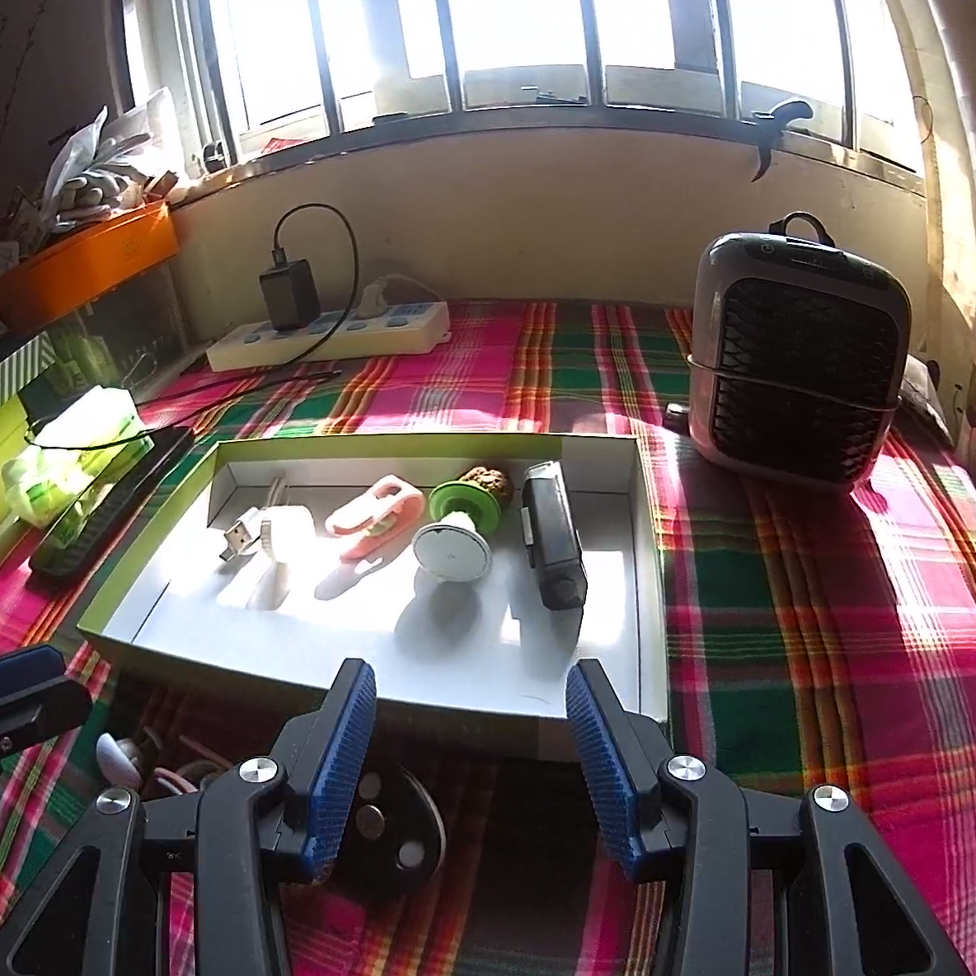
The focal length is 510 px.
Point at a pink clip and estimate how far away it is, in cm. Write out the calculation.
Position in the image: (389, 506)
Edges: (347, 535), (416, 488)
Size in the image = sqrt((416 - 347)^2 + (535 - 488)^2) = 83 px
Physical size: about 4.0 cm
Depth = focal length * physical size / size in the image = 510 * 4.0 / 83 = 24.6 cm
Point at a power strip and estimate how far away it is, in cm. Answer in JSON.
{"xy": [412, 327], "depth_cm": 40.5}
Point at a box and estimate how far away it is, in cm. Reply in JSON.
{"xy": [471, 662], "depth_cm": 19.4}
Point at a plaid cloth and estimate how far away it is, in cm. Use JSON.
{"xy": [870, 644], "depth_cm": 16.8}
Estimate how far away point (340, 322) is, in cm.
41.4
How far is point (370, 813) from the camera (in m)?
0.130
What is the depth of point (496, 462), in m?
0.254
